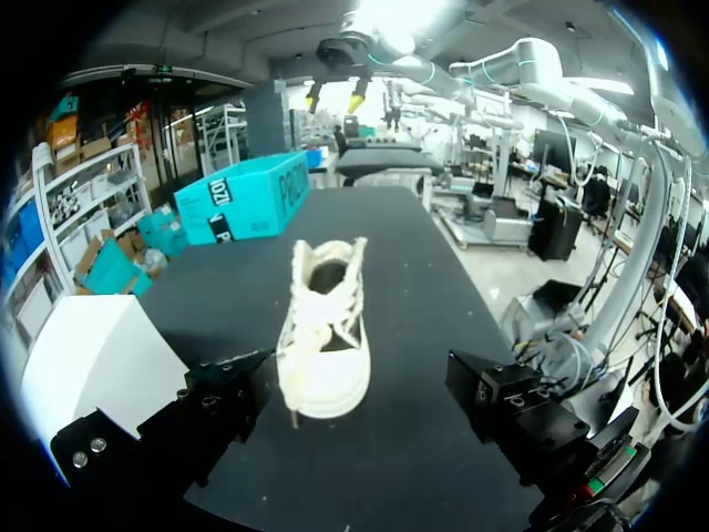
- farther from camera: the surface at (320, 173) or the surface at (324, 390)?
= surface at (320, 173)
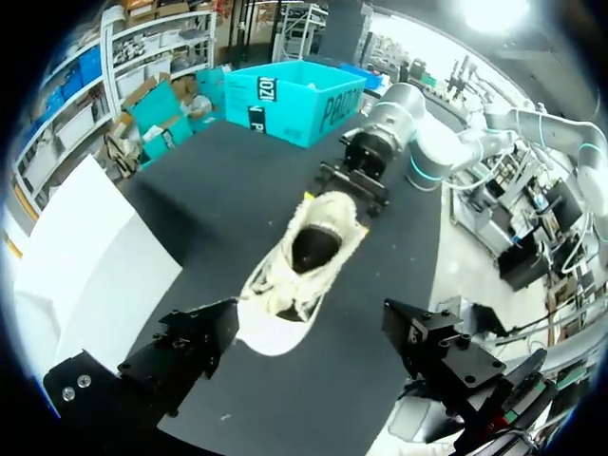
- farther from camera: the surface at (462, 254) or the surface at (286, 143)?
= surface at (462, 254)
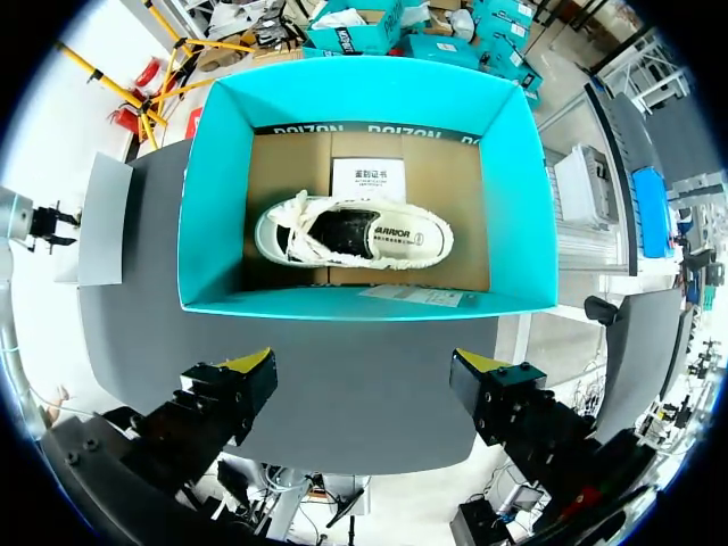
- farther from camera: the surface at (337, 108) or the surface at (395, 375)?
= surface at (395, 375)
